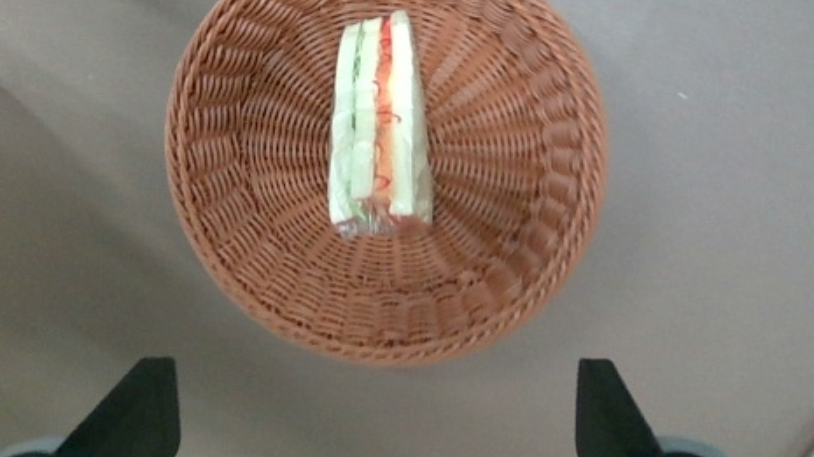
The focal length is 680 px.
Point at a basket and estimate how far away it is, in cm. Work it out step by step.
Location: (512, 98)
Endpoints: (167, 147), (606, 147)
Size in the image = 606 - 167 = 439 px
Physical size ≈ 29.2 cm
Distance = focal length × physical size / size in the image = 680 × 29.2 / 439 = 45.2 cm
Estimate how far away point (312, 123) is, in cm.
48.7
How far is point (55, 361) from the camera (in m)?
0.56
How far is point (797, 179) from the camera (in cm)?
48.8
